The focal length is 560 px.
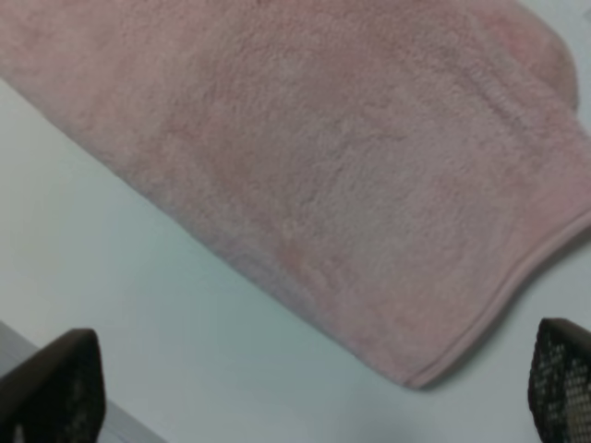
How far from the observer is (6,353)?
0.291 metres

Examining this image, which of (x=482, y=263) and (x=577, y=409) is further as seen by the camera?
(x=482, y=263)

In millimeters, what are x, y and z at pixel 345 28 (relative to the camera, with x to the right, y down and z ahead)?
(22, -88, 255)

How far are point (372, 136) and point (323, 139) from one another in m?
0.023

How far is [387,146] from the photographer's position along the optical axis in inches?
10.33

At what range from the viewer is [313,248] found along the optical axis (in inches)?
10.35

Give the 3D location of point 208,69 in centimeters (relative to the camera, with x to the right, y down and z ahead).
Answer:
(-4.1, -7.0, 25.8)

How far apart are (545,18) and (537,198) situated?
0.080 metres

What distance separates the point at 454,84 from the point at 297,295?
0.397ft

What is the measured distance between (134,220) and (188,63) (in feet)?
0.270

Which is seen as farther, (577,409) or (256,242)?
(256,242)

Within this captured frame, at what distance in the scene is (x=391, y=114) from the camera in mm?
261

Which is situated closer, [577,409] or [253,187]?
[577,409]

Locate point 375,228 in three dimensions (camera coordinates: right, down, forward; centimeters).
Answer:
(3.6, 0.3, 26.1)

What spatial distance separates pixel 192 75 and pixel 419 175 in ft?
0.376

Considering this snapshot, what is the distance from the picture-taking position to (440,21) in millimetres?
255

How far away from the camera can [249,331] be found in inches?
11.10

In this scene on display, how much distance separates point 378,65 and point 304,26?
1.49 inches

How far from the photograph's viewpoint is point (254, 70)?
0.844ft

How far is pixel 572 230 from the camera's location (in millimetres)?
249

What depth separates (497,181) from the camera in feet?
0.846
